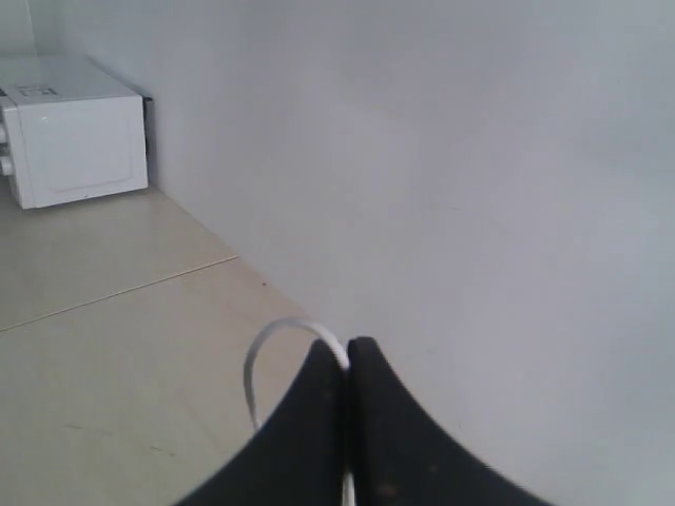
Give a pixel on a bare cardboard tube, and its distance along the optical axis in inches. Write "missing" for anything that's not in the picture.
missing
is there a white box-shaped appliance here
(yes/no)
yes
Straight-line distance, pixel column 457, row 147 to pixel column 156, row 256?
29.1 inches
